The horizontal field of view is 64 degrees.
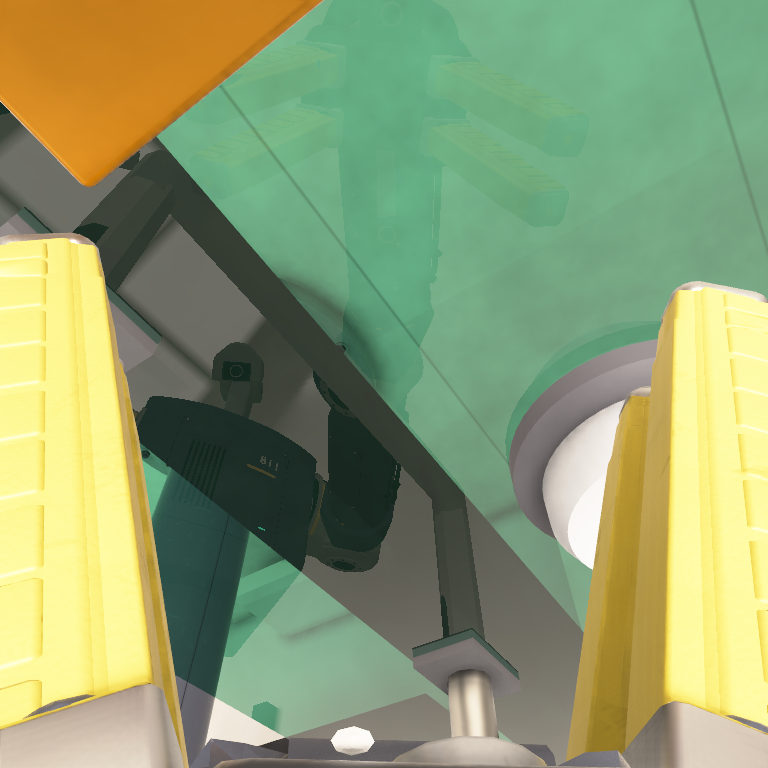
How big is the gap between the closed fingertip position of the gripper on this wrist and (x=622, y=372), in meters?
0.11

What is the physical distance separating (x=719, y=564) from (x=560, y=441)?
0.16 meters

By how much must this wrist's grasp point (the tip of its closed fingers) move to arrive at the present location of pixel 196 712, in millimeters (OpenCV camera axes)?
(-216, 389, 561)

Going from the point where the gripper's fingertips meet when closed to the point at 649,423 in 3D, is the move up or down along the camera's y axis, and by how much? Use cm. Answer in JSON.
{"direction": "down", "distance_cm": 1.8}

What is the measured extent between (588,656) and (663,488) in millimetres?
34

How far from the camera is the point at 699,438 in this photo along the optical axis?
0.310 ft

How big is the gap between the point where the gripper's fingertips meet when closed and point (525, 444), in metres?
0.12

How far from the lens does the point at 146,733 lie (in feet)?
0.17

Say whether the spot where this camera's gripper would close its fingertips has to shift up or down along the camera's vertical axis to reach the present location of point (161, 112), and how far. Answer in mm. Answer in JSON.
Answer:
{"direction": "up", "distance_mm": 38}

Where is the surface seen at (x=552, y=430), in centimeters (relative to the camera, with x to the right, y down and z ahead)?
(6.4, 1.8, 23.4)

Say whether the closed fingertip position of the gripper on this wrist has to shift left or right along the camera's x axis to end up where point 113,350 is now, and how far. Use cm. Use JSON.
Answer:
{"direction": "left", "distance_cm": 4.5}

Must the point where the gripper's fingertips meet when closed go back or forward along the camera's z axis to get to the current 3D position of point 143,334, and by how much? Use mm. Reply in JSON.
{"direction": "forward", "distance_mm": 74}

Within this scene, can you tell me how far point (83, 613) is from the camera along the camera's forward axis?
0.06 meters

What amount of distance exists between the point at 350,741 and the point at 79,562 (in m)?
0.05

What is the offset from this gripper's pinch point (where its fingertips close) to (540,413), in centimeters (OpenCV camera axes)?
(5.9, 2.2, 8.8)

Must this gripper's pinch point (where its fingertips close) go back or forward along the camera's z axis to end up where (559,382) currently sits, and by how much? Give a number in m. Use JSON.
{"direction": "forward", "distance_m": 0.087}

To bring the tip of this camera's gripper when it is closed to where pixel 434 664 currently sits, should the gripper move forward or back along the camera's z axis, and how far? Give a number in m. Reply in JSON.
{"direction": "forward", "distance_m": 0.207}

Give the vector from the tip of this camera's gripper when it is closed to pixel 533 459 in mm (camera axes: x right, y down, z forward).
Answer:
(59, 41, 97)

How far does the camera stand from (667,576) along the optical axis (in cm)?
7.5

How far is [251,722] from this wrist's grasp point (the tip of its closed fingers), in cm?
159.0
